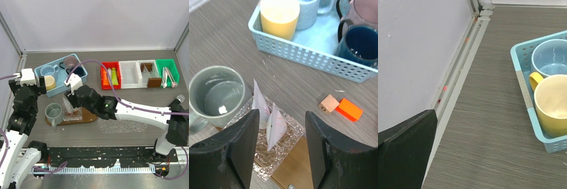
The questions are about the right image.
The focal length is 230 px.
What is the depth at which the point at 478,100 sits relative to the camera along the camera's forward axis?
0.50m

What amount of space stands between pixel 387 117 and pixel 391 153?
0.39 metres

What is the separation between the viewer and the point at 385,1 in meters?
0.42

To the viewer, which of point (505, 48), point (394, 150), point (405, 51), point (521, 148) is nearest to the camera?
point (394, 150)

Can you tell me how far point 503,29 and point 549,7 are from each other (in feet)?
0.50

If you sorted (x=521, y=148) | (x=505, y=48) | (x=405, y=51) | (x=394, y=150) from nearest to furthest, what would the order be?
1. (x=394, y=150)
2. (x=521, y=148)
3. (x=405, y=51)
4. (x=505, y=48)

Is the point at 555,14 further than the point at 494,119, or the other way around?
the point at 555,14

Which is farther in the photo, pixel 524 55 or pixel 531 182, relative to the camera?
pixel 524 55

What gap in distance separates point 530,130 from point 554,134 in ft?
0.22

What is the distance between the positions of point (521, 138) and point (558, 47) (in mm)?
187

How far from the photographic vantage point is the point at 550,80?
354 mm

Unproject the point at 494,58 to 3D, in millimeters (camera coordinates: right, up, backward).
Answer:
(54, 87, -549)

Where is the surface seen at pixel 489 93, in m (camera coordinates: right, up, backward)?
(0.039, 0.002, -0.500)

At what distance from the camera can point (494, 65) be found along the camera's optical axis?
537mm

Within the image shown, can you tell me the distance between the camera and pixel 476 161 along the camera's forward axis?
16.91 inches

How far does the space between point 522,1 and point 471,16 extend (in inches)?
6.45

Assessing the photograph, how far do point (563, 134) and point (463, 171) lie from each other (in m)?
0.19

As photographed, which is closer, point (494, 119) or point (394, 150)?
point (394, 150)

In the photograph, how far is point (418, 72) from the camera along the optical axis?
0.53 m

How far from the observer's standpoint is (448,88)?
573 mm

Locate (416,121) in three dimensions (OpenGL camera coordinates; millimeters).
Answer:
(-29, -14, -125)

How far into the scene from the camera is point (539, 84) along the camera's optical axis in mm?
354

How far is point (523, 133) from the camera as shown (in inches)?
16.91
